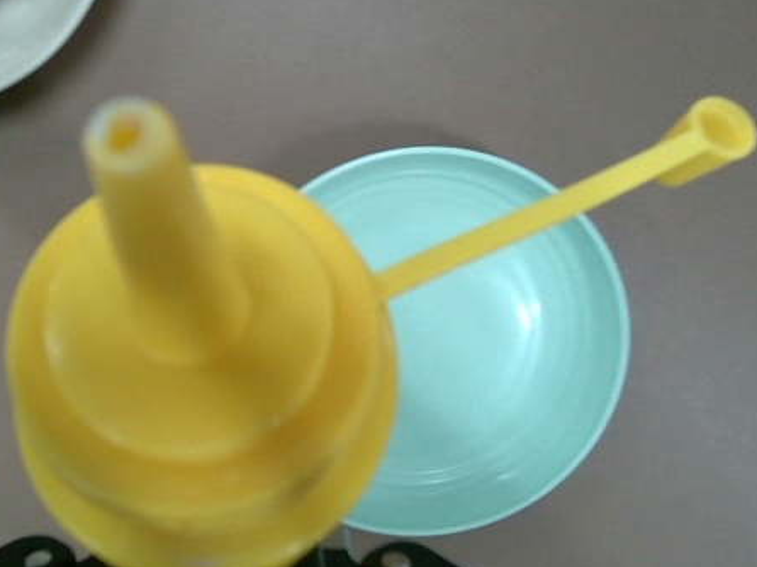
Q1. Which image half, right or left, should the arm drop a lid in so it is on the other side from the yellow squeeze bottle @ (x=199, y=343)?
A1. right

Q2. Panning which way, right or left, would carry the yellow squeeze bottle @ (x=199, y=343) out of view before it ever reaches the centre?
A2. right

